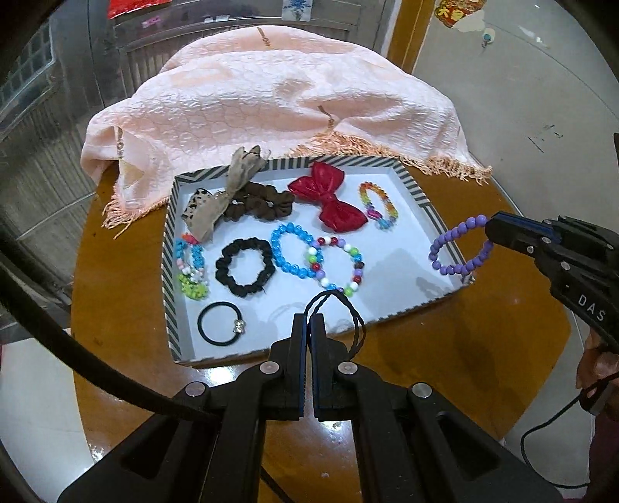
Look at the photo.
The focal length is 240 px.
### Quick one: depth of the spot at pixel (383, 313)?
about 24.1 cm

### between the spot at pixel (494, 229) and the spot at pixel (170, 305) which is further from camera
the spot at pixel (170, 305)

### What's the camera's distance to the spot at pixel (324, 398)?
about 6.8 cm

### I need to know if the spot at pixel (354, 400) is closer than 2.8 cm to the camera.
no

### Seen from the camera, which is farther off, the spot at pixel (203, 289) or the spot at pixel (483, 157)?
the spot at pixel (483, 157)

